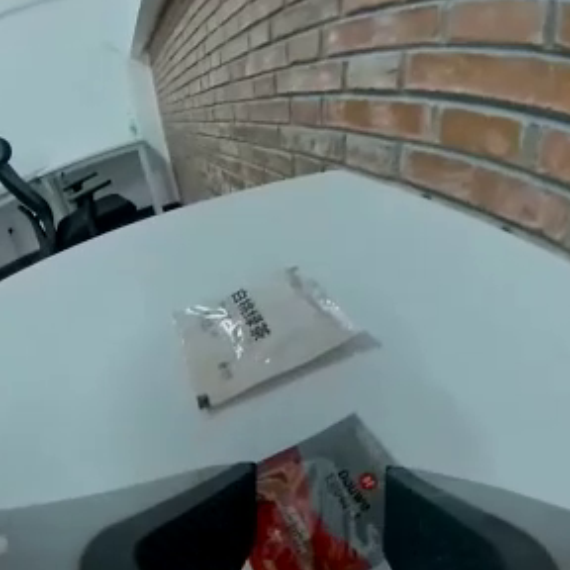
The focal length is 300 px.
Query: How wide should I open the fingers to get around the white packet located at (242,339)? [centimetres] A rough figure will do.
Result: 9 centimetres.
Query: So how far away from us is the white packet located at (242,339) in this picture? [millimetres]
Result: 172 millimetres.
